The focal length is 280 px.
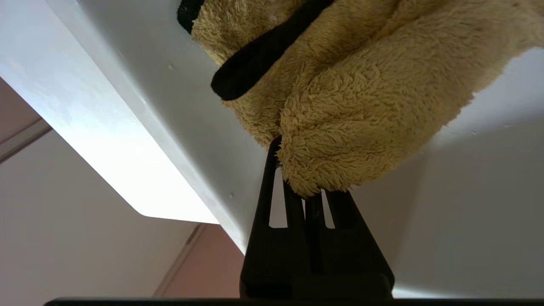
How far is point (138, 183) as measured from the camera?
0.32 meters

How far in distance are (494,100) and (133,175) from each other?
1.076 feet

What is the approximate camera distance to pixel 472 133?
17.9 cm

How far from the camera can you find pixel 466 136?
0.597 feet

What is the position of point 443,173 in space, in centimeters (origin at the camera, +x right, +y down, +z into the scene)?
(11.9, 1.2, 18.9)

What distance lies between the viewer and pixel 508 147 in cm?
16.9

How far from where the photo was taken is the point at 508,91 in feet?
0.51

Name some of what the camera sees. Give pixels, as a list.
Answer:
- fluffy mustard-yellow towel [361, 101]

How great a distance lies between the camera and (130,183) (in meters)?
0.33

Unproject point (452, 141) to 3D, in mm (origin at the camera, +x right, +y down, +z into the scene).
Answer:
(125, -10, 188)

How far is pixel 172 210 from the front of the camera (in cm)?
33.0

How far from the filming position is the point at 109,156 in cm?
30.5
